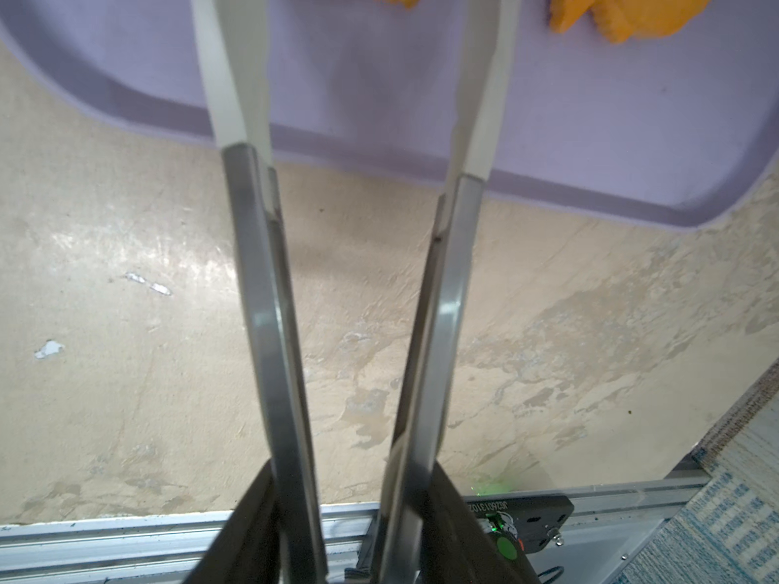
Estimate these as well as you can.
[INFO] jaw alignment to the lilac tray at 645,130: Right: 5.3 inches, then up: 3.2 inches
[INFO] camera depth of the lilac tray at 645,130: 6.1 inches
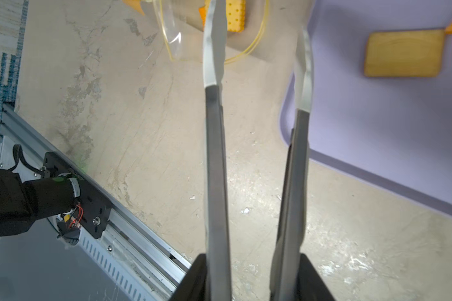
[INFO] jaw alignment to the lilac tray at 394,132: Right: 5.2 inches, then up: 0.3 inches
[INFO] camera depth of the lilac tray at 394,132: 8.0 inches
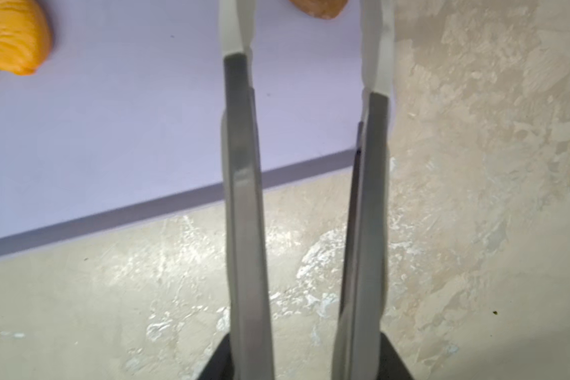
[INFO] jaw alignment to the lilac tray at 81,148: Left: 5.4 inches, then up: 0.1 inches
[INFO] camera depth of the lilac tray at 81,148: 8.1 inches
